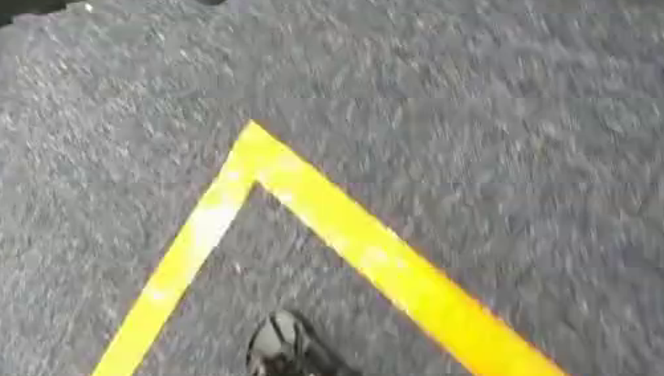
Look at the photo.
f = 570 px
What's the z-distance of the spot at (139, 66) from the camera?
32.6 inches.

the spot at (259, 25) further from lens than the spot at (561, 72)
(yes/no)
Yes.

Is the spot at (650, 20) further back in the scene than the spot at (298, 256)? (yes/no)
No.

